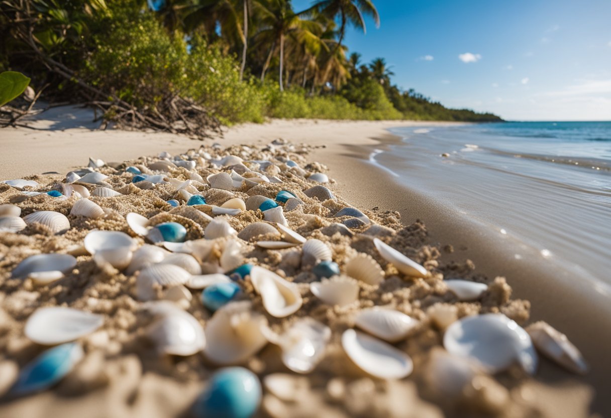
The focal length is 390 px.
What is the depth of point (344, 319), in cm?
26.1
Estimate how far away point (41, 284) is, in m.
0.28
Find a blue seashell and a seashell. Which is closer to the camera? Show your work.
Blue seashell: at (47, 369), depth ≈ 19.3 cm
Seashell: at (491, 342), depth ≈ 23.2 cm
Depths: 19.3 < 23.2
Closer: blue seashell
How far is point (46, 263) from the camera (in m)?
0.30
